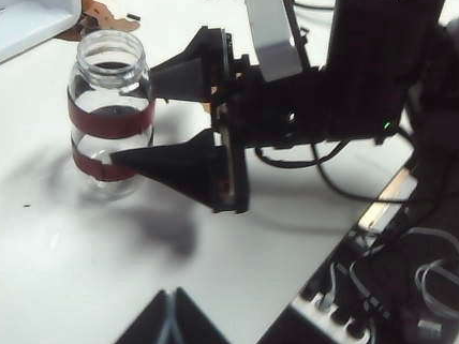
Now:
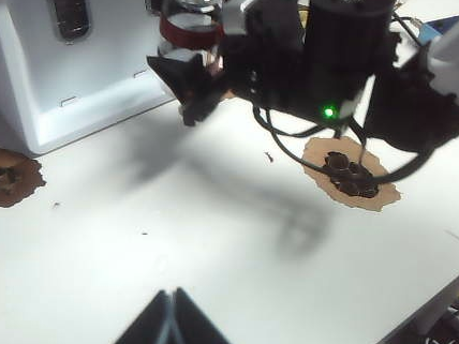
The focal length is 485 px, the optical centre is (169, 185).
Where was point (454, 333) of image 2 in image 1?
[354, 255]
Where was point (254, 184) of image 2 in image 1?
hidden
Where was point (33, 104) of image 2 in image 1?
out of view
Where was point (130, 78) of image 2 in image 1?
out of view
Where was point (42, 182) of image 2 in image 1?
out of view
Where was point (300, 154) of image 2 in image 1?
hidden
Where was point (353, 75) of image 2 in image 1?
moved
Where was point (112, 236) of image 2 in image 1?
out of view
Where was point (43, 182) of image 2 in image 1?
out of view
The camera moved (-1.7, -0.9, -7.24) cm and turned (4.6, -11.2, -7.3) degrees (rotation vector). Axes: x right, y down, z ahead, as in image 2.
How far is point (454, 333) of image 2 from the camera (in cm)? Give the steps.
Match in image 1: (354, 255)
Lens distortion: small
Without the rotation = (354, 255) rotated by (-4.6, 11.2, 7.3) degrees = (463, 337)
Shift in x = 463 - 454 = 9 px, too small to triangulate
Estimated depth ≈ 132.9 cm
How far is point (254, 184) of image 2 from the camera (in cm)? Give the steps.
Match in image 1: hidden, so can't triangulate
Estimated depth ≈ 53.1 cm
